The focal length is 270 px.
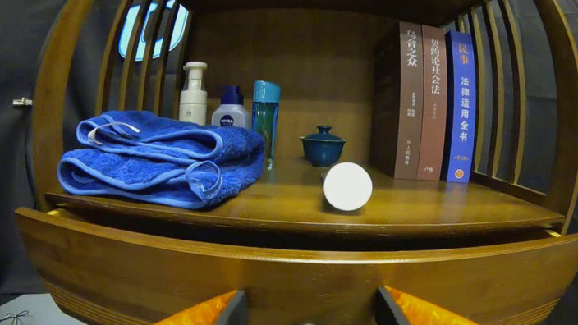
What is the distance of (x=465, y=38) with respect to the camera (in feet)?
0.99

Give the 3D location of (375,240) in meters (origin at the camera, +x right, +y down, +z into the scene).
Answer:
(0.058, 0.060, 0.168)

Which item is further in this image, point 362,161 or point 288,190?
point 362,161

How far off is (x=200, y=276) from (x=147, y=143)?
0.479ft

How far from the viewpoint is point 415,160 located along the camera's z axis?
0.34m

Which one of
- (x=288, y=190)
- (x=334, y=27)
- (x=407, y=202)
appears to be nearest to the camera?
(x=407, y=202)

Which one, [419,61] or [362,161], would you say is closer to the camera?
[419,61]

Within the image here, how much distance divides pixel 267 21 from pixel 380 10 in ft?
0.75

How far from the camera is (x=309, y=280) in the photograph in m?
0.12

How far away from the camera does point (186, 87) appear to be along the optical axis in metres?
0.38

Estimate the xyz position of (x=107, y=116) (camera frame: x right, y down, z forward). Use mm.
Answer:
(-185, -57, 226)

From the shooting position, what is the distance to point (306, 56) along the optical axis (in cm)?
48.4

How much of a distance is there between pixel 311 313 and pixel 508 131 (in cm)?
37.2

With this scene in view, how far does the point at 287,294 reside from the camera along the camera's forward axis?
124 millimetres

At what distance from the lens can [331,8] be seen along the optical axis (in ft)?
1.51

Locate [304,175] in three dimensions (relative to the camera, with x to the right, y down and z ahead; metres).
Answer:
(0.019, 0.018, 0.341)

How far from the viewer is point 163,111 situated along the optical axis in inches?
17.60

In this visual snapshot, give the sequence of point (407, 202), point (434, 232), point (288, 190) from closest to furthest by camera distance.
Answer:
1. point (434, 232)
2. point (407, 202)
3. point (288, 190)

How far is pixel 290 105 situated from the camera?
1.641ft

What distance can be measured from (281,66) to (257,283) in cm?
46.1

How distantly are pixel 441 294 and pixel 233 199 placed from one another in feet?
0.58

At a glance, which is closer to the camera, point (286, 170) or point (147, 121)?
point (147, 121)

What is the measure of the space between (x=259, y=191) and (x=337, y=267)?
0.14 m
